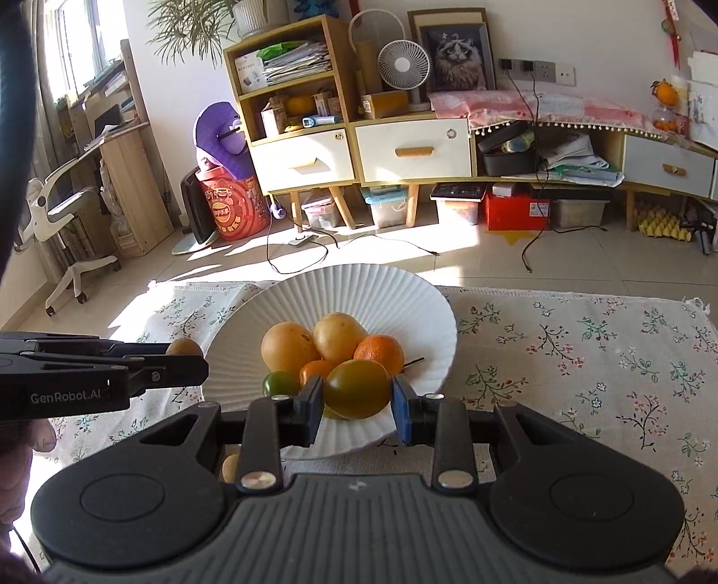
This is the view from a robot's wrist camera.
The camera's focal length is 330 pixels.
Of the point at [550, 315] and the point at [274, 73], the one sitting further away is the point at [274, 73].
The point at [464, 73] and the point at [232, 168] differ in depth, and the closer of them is the point at [464, 73].
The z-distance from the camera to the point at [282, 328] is 0.257 meters.
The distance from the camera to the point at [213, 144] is 1.089 meters.
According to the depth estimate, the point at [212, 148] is 1.091 meters from the camera.
